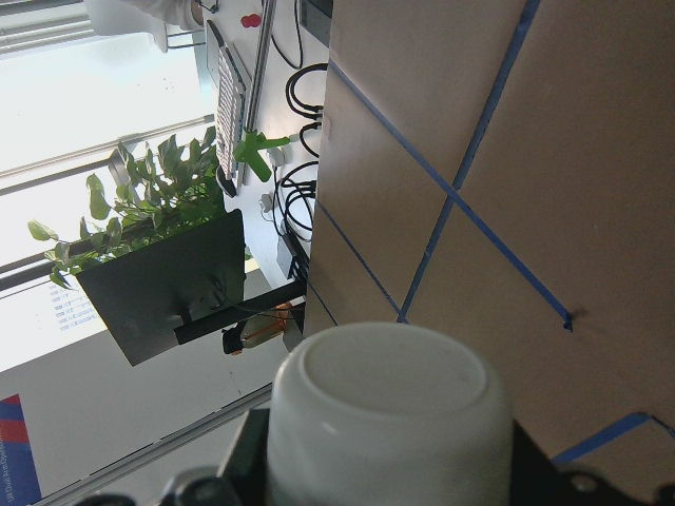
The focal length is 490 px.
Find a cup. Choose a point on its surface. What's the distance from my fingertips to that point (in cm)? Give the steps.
Where the fingertips would meet: at (375, 429), depth ≈ 16.0 cm
Cup: at (390, 415), depth ≈ 11.1 cm
Forward = object depth - fingertip depth = 11.1 - 16.0 = -4.9 cm
Right of the fingertips ≈ 0.0 cm
Down from the fingertips ≈ -2.1 cm
Distance = √(forward² + right² + down²) = √((-4.9)² + 0.0² + (-2.1)²) = 5.3 cm
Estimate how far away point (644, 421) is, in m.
0.374
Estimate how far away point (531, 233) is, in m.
0.404
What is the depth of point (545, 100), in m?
0.345
